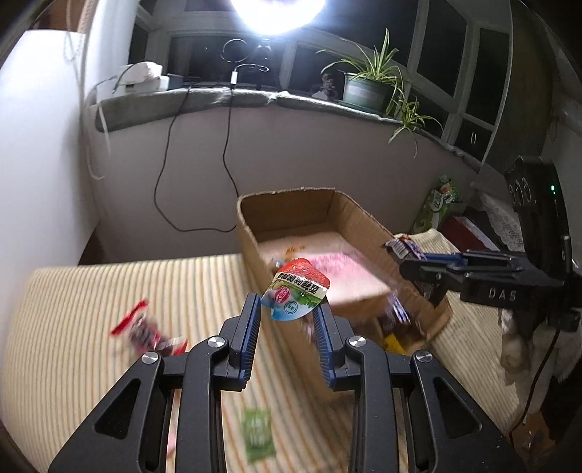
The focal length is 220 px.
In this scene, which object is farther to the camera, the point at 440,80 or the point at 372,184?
the point at 440,80

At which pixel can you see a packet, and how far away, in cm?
(294, 295), 11.5 cm

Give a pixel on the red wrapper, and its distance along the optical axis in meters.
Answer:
[145, 329], 0.157 meters

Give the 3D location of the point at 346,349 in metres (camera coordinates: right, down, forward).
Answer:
(0.023, 0.041, 0.076)

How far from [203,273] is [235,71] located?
47.5cm

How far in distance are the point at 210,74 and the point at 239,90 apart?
32.75 inches

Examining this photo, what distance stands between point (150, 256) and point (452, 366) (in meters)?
0.735

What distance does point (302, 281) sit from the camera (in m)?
0.119

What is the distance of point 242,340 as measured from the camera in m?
0.080

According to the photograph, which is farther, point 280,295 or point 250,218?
point 250,218

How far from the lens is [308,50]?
897 millimetres

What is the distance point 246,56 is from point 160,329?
4.302 feet

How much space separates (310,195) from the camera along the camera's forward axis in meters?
0.334

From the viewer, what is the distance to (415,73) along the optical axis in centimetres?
107.0

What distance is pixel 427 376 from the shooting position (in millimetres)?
54

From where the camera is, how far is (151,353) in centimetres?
6.5

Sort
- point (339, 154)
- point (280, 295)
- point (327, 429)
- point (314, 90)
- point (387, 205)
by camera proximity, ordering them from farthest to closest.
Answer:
point (314, 90) → point (387, 205) → point (339, 154) → point (327, 429) → point (280, 295)

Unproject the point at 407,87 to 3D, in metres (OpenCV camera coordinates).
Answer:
(0.865, -1.107, 1.147)

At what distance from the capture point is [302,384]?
0.175 m
